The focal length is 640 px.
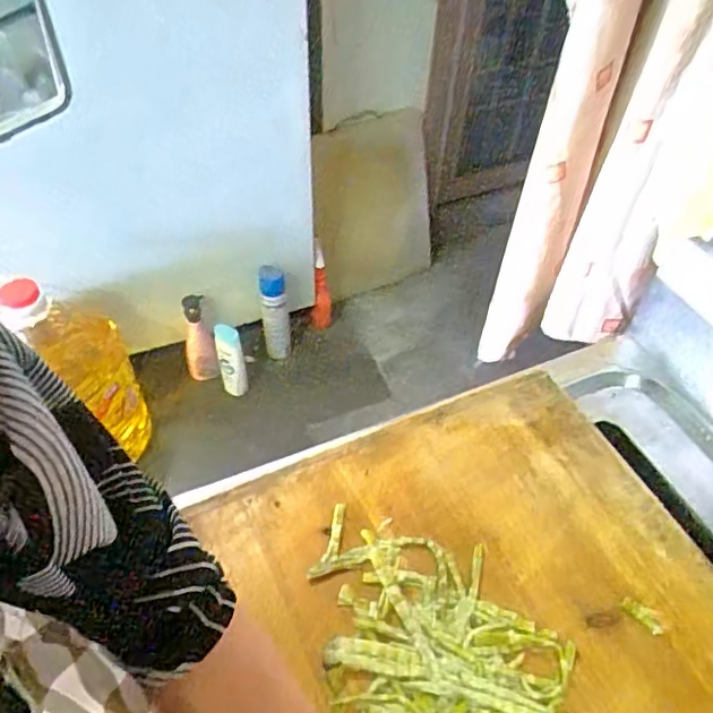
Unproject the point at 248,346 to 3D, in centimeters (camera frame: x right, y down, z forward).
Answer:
(-26.1, -2.3, 154.0)

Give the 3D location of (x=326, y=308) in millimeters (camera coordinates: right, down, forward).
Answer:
(-71, -113, 1498)

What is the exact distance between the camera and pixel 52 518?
21.5cm

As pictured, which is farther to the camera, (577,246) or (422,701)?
(577,246)

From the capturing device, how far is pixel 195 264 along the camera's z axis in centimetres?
149.8

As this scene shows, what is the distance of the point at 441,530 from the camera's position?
520 millimetres

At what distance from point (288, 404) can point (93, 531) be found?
134.4cm

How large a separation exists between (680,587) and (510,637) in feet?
0.476

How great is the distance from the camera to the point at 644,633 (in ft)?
1.563

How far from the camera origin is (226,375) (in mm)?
1442

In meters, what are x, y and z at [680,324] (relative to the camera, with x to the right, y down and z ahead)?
(0.326, -0.032, 0.640)

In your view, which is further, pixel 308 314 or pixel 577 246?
pixel 308 314

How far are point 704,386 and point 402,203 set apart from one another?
93.8 centimetres

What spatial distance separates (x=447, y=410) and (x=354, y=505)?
131mm

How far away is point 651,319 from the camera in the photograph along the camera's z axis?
66.1 centimetres

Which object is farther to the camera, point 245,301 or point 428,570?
point 245,301

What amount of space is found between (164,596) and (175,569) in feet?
0.039

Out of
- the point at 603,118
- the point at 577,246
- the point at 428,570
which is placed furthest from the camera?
the point at 577,246

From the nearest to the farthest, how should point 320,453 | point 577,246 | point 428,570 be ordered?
point 428,570 < point 320,453 < point 577,246

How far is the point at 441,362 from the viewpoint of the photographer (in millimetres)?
1512

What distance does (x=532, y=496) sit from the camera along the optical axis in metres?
0.546

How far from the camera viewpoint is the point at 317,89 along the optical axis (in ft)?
3.883

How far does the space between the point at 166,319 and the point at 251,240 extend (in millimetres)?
261
